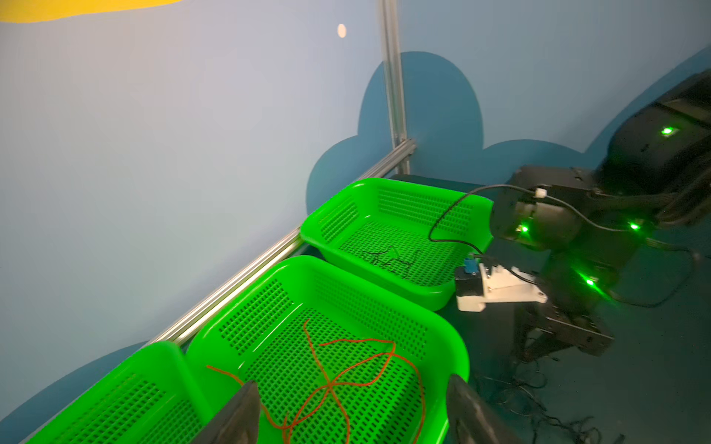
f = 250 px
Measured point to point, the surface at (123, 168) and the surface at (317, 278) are 33.9 cm apart.
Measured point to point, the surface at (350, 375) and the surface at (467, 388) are 34.7 cm apart.
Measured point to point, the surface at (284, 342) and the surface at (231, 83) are 44.9 cm apart.
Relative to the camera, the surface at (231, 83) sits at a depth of 44.6 cm.
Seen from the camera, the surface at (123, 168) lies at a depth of 37.2 cm.
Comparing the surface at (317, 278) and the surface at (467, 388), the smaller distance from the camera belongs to the surface at (467, 388).
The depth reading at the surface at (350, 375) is 38.7 cm.
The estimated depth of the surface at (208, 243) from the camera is 49.2 cm.
